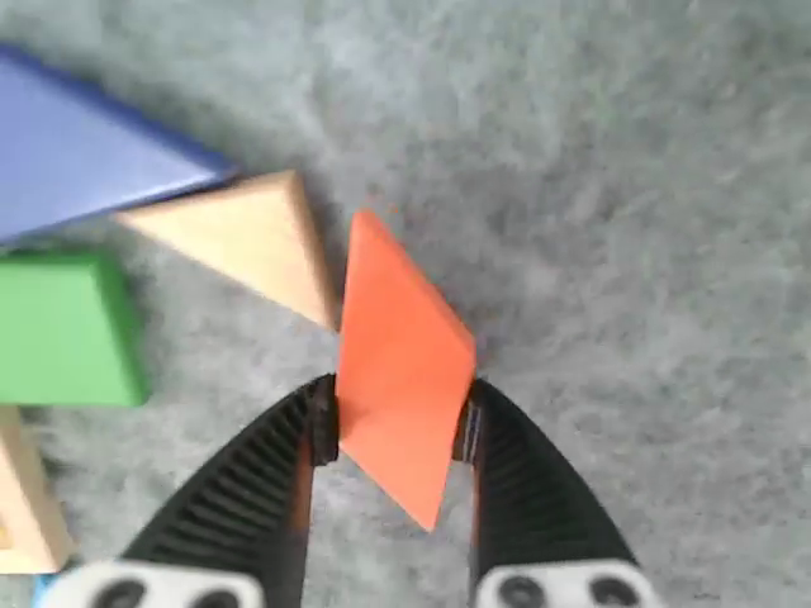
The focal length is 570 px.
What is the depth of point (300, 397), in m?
0.115
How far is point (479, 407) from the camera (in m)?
0.115
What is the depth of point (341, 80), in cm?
10.6
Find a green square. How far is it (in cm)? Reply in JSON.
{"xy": [63, 329], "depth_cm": 12.4}
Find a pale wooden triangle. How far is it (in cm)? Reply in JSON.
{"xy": [247, 241], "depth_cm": 11.3}
